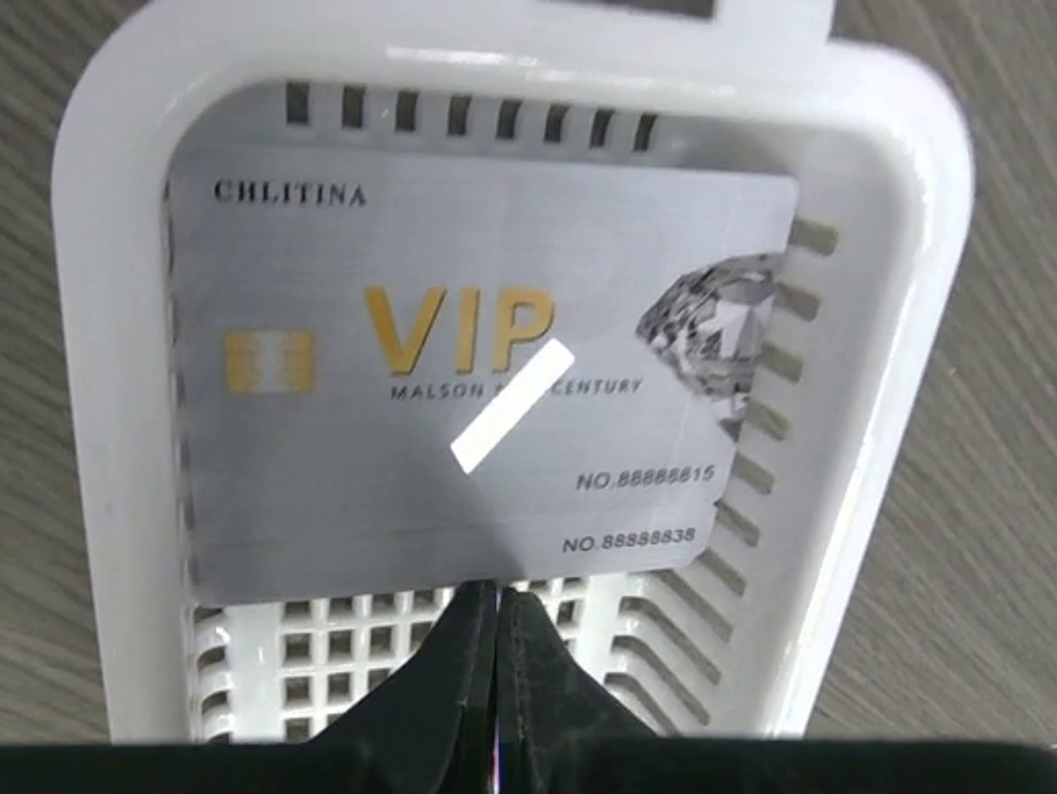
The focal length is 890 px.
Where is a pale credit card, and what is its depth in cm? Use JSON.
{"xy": [384, 273], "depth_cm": 11.7}
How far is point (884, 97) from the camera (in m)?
0.102
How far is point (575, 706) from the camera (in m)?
0.092
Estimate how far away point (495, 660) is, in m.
0.109
